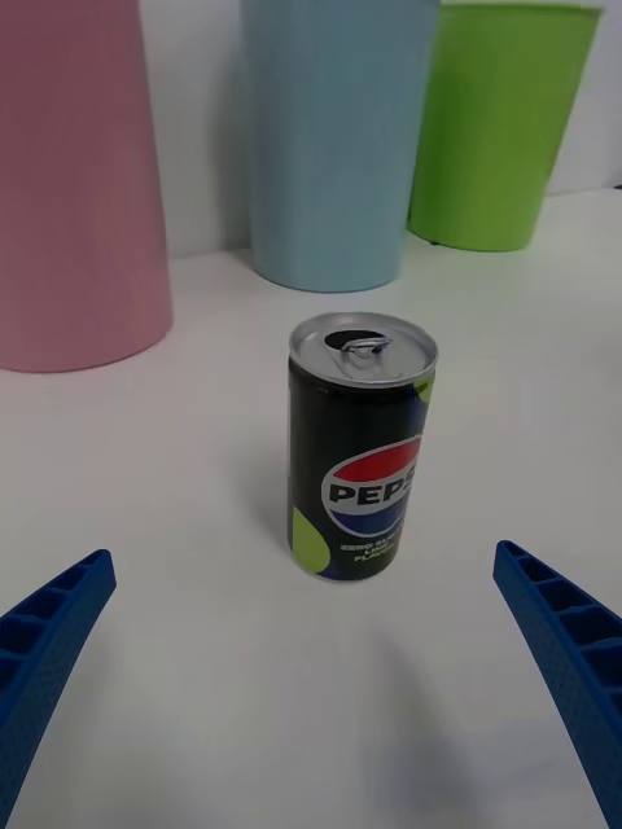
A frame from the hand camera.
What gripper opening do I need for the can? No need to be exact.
5 centimetres
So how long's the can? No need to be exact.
11 centimetres
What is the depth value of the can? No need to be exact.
17 centimetres
